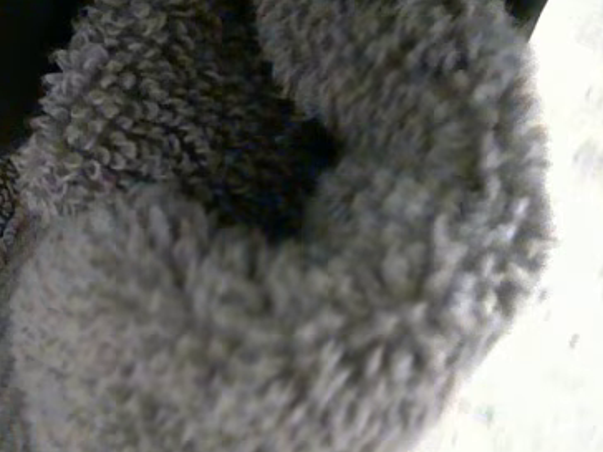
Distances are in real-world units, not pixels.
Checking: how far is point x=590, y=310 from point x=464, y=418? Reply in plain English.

Close to 151 mm.

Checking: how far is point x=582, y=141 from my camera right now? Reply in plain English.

601 mm from the camera.

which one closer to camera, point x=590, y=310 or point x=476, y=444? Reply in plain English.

That would be point x=476, y=444.

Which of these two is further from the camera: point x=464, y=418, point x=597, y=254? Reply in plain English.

Point x=597, y=254 is the more distant one.

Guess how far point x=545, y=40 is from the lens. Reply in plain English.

It's 619 mm away.

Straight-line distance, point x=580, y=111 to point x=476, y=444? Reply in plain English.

The distance is about 312 mm.

